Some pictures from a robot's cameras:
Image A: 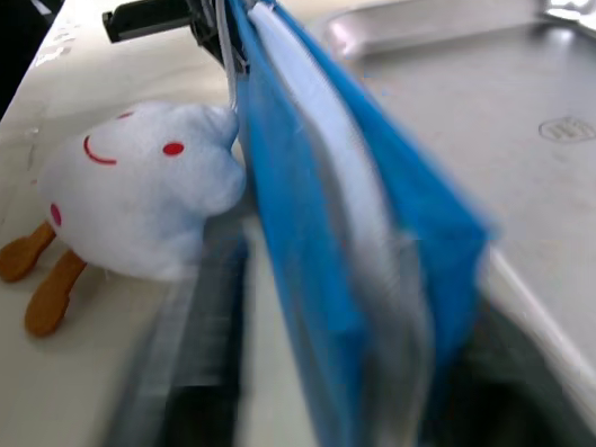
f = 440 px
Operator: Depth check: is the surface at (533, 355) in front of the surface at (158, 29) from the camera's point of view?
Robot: yes
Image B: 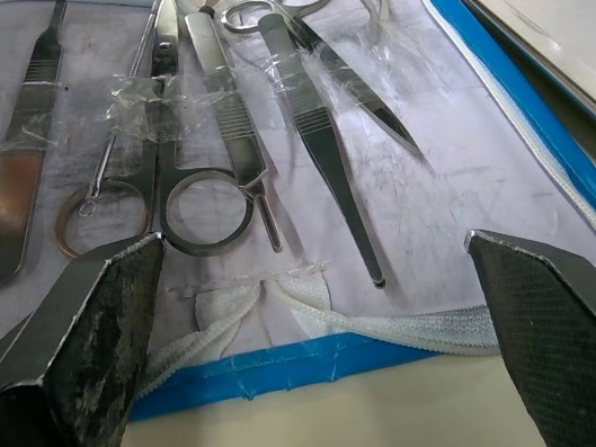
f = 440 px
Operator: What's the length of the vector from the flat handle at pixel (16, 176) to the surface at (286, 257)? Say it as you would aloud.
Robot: seventy-eight millimetres
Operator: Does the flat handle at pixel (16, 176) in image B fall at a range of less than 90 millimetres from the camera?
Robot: no
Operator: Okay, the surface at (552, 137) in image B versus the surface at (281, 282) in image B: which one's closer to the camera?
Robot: the surface at (281, 282) in image B
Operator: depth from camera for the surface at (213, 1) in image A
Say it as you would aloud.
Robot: one hundred ninety millimetres
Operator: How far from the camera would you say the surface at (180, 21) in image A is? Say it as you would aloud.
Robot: two hundred twenty millimetres
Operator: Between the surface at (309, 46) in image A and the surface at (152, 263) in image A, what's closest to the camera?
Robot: the surface at (309, 46) in image A
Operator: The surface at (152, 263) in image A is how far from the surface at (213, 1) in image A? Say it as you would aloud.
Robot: one hundred nineteen millimetres
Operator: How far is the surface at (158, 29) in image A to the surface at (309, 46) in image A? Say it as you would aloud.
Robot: one hundred fifty-four millimetres
